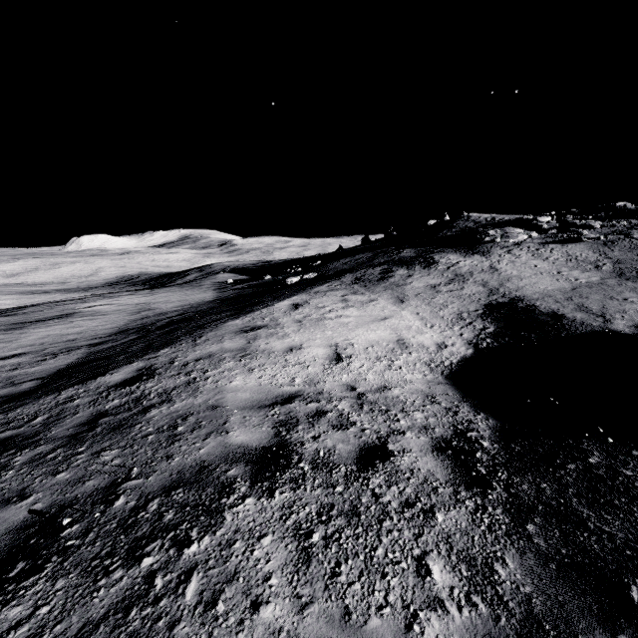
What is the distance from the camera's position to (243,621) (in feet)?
5.90

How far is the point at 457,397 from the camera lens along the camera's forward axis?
585 cm

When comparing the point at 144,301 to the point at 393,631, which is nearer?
the point at 393,631

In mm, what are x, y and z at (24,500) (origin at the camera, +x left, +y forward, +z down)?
(2788, 3020, 1722)

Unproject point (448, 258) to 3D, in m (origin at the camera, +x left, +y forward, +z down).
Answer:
(-7.60, 18.78, -3.55)

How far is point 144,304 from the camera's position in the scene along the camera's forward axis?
18.2 m

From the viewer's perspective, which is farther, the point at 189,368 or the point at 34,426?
the point at 189,368

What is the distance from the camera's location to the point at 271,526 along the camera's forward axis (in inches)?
98.1

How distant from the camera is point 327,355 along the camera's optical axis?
7.25m

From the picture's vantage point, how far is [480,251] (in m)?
19.8

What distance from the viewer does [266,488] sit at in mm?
2938

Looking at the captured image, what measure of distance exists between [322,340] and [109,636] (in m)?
6.52

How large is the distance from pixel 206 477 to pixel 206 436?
33.7 inches

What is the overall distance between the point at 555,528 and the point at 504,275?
47.0ft

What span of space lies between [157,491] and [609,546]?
146 inches

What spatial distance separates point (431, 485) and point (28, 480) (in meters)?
4.15

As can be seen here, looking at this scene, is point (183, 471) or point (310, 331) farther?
point (310, 331)

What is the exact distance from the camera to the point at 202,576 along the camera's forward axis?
2088 millimetres

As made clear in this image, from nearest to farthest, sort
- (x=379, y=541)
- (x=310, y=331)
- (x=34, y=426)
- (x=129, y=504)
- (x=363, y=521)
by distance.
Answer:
(x=379, y=541), (x=363, y=521), (x=129, y=504), (x=34, y=426), (x=310, y=331)

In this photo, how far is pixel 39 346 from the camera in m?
10.1

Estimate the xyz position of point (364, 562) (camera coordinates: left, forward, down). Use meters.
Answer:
(-0.32, 2.23, 1.70)

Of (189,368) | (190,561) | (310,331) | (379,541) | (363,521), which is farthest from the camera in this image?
(310,331)

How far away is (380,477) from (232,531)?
152 cm
